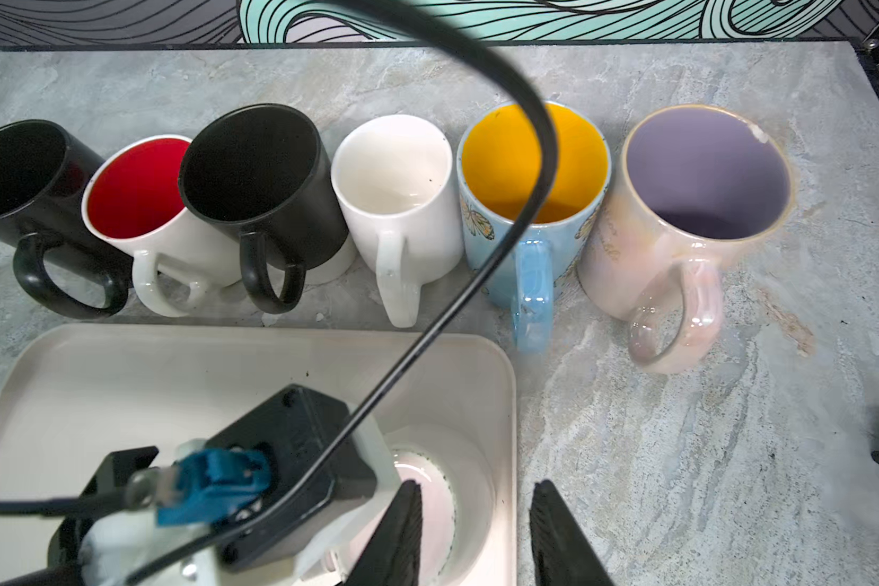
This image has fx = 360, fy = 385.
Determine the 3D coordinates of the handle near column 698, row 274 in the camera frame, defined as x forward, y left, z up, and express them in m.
[0.180, -0.113, 0.009]

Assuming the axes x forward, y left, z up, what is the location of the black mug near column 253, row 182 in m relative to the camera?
[0.267, 0.165, 0.079]

